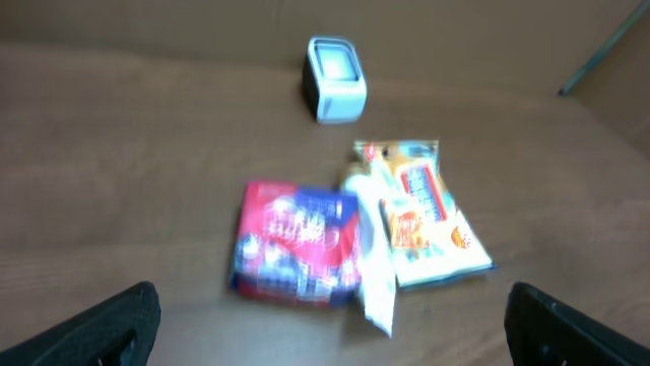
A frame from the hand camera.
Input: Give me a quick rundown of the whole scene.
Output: A pink and blue packet, a white tube-like item and a white packet with red, blue and orange print sit close together in the middle. A small light blue and dark object stands on its own behind them. Two black gripper fingers poke in from the bottom corners, and the image is a bit blurry.
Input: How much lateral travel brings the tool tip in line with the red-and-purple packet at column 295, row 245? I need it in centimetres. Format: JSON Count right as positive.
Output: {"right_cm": -3.0}
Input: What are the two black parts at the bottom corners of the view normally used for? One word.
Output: Gripping
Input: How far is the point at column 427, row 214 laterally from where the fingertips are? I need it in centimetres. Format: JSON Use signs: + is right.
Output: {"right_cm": 13.4}
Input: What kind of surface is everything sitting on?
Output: It's a flat brown surface with a wood-grain look.
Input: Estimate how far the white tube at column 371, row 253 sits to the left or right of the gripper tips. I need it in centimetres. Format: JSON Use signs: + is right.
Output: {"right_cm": 4.9}
